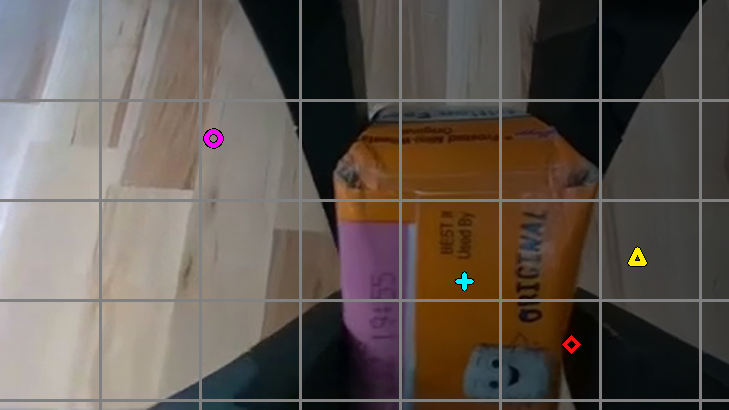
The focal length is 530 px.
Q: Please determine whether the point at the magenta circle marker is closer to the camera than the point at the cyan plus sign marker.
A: no
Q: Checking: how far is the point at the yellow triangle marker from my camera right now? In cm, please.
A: 26.8
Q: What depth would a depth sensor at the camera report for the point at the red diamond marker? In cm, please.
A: 9.3
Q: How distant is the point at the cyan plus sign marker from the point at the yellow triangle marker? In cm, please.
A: 22.8
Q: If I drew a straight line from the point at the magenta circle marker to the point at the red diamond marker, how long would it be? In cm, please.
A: 24.4
